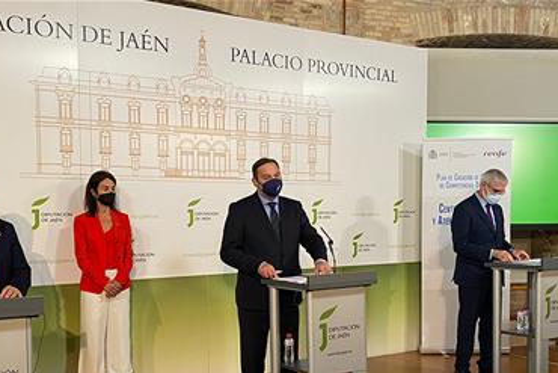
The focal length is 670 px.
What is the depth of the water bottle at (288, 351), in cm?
373.2
